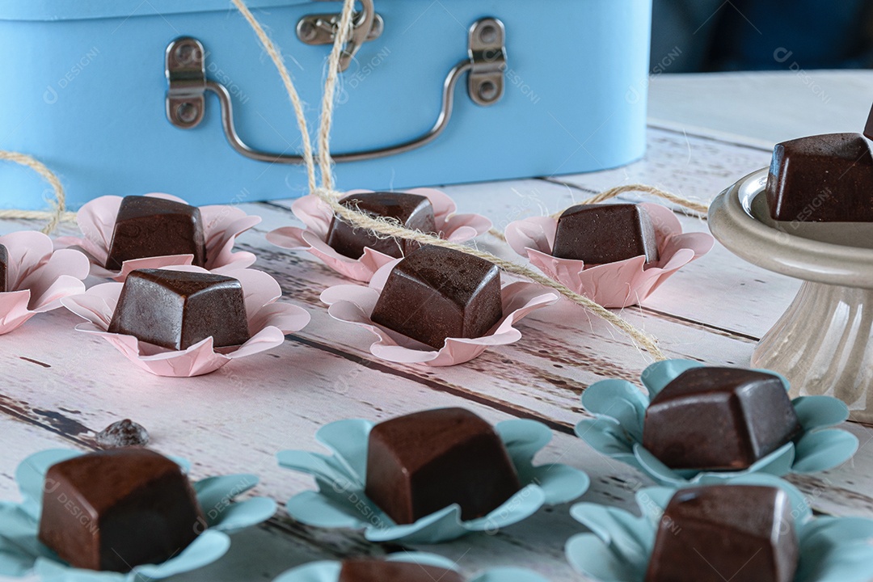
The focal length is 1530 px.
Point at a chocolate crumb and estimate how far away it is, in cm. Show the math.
Location: (122, 435)
Endpoints: (94, 437), (148, 432)
Apparent span = √((148 − 94)² + (437 − 432)²) = 54 px
Real span ≈ 1.3 cm
Depth = focal length × real span / apparent span = 1530 × 1.3 / 54 = 36.8 cm
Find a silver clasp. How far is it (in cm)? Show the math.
Location: (487, 61)
Endpoints: (486, 105), (489, 18)
Apparent span = √((489 − 486)² + (105 − 18)²) = 87 px
Real span ≈ 2.9 cm
Depth = focal length × real span / apparent span = 1530 × 2.9 / 87 = 51.0 cm
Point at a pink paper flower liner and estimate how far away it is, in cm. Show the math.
Location: (204, 351)
Endpoints: (76, 328), (308, 321)
Apparent span = √((308 − 76)² + (328 − 321)²) = 232 px
Real span ≈ 6.0 cm
Depth = focal length × real span / apparent span = 1530 × 6.0 / 232 = 39.6 cm
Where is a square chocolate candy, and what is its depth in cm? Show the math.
Location: (118, 511)
Endpoints: (43, 512), (198, 507)
Apparent span = √((198 − 43)² + (512 − 507)²) = 155 px
Real span ≈ 3.1 cm
Depth = focal length × real span / apparent span = 1530 × 3.1 / 155 = 30.6 cm
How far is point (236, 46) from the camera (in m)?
0.49
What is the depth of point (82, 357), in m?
0.40
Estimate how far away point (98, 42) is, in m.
0.48
